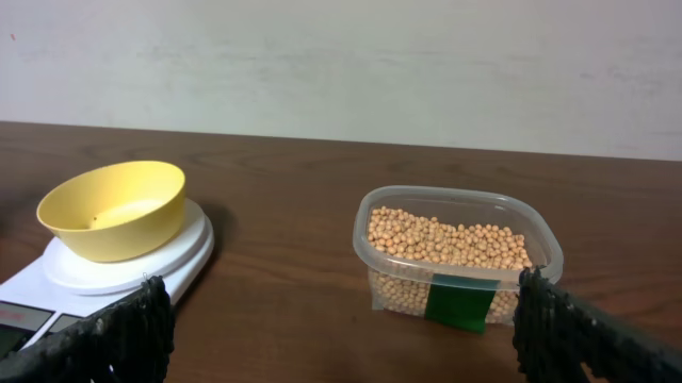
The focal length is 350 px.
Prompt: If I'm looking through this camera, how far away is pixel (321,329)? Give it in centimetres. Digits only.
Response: 28.4

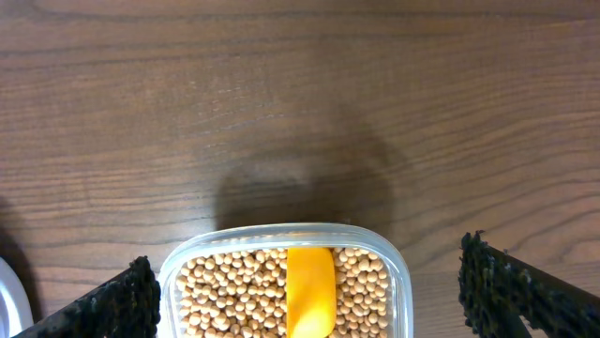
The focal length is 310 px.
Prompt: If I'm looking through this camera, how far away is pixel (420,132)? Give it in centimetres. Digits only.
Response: 24.1

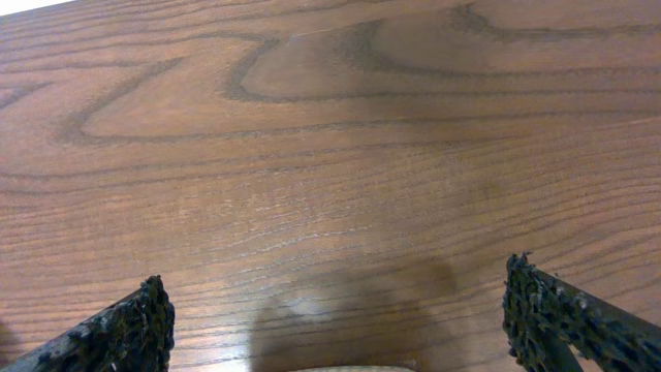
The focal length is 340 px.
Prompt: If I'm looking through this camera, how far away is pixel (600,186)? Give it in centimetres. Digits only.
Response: 21.7

